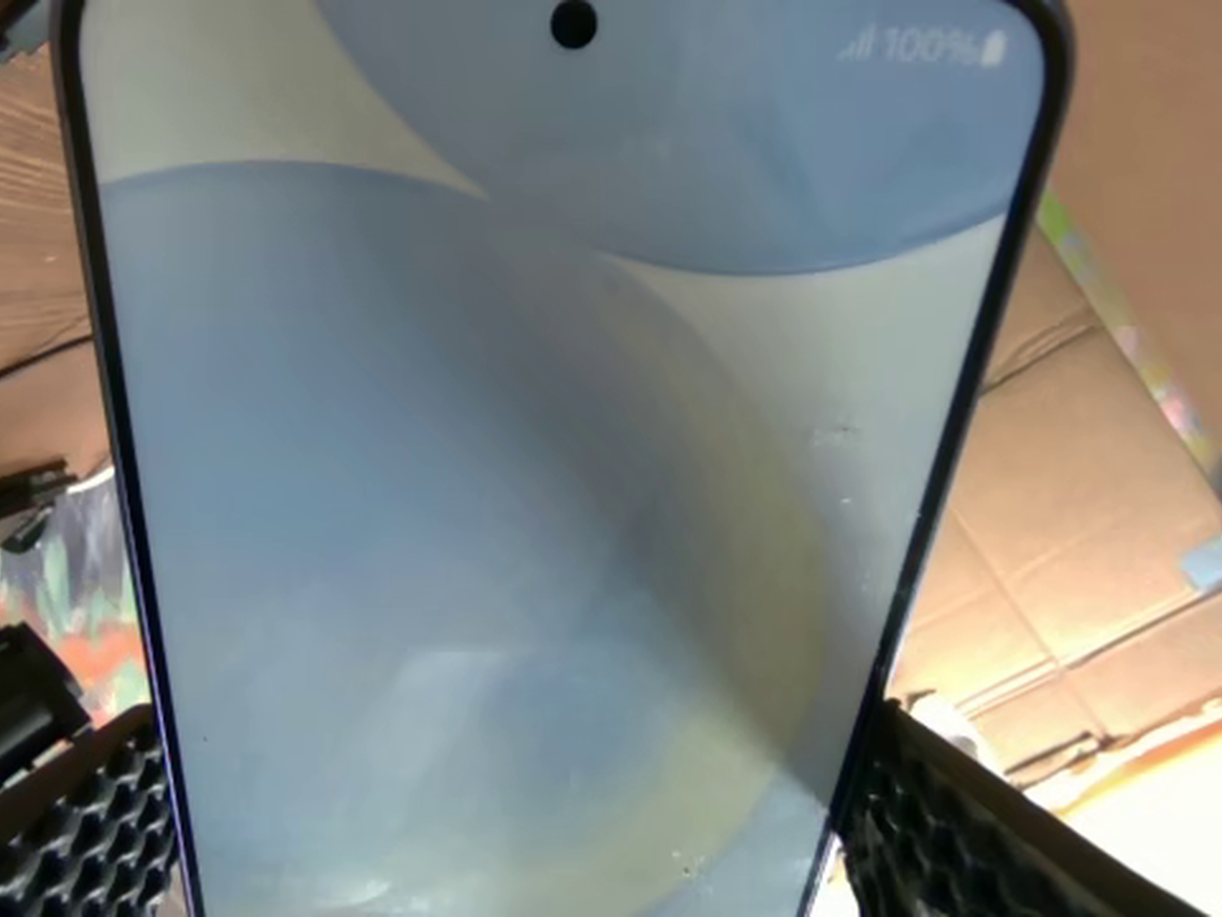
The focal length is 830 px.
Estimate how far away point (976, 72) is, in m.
0.061
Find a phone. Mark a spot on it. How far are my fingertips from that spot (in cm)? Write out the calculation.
Where the fingertips would meet: at (482, 753), depth: about 9.5 cm
Phone: at (540, 510), depth: about 7.7 cm
Forward = object depth - fingertip depth = 7.7 - 9.5 = -1.8 cm
Right of the fingertips: about 0.6 cm
Down from the fingertips: about -2.9 cm
Total distance = sqrt(forward^2 + right^2 + down^2) = sqrt((-1.8)^2 + 0.6^2 + (-2.9)^2) = 3.5 cm
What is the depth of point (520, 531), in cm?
7.8
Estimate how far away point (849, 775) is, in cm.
8.5
